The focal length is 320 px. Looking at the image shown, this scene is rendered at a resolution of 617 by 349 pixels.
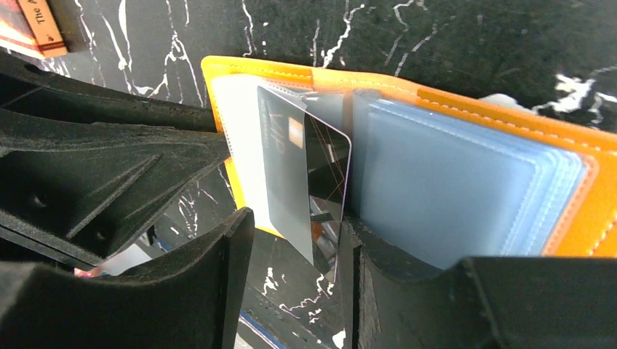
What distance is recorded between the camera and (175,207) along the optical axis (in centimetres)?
26.9

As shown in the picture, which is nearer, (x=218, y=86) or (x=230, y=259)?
(x=230, y=259)

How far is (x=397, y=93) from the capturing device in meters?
0.104

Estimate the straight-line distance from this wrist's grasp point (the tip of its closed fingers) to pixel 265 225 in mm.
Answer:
33

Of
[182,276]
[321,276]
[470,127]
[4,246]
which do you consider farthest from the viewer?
[321,276]

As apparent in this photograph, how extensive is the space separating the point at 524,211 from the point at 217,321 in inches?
3.58

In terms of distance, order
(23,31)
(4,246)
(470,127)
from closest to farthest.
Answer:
(470,127)
(4,246)
(23,31)

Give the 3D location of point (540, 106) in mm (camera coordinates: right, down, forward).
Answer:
(65, -20, 87)

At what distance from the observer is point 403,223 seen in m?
0.113

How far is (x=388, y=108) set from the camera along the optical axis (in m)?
0.100

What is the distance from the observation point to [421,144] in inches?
3.76

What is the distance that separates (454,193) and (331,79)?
0.058 meters

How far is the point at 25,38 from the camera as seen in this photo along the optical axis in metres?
0.221

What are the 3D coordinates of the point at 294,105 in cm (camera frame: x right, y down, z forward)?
(-0.5, -2.7, 11.7)

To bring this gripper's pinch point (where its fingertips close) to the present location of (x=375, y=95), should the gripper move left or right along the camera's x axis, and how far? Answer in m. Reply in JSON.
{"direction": "right", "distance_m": 0.030}

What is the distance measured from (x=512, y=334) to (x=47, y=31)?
12.05 inches

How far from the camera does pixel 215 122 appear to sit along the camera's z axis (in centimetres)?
16.3

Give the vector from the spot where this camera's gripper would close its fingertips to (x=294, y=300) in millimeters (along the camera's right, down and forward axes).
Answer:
(-3, 72, 81)

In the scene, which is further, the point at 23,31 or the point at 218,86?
the point at 23,31

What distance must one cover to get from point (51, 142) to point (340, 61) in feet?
0.341

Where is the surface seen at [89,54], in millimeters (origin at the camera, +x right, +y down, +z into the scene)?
(-156, -88, 221)

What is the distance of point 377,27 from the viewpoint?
3.99 inches

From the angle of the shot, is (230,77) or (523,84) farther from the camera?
(230,77)

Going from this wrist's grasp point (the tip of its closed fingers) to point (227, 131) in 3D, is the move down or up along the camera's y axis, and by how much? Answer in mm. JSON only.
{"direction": "up", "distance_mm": 40}

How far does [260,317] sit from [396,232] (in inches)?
8.52

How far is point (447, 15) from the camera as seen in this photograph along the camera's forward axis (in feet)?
0.292

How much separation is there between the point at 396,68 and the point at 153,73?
150mm
